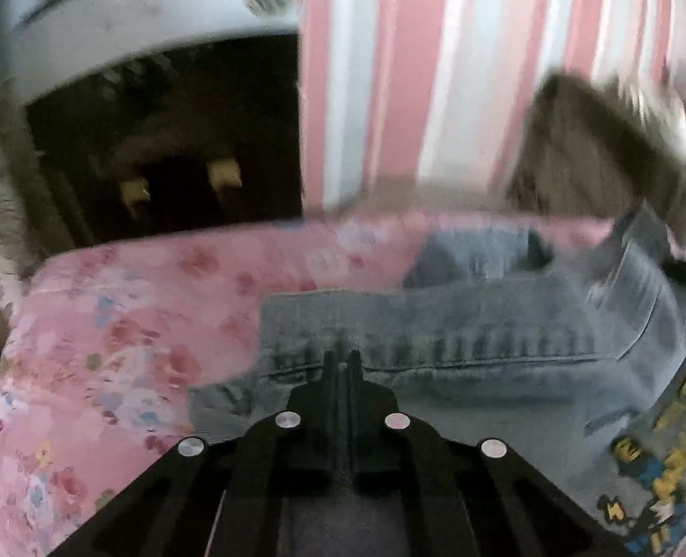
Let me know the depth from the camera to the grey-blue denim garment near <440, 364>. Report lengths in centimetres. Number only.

16

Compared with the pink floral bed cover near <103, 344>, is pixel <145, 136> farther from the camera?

Yep

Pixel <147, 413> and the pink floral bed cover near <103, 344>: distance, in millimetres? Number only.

72

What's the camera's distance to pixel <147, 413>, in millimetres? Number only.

147

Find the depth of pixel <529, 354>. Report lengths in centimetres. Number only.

14

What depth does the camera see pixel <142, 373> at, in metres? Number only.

0.17

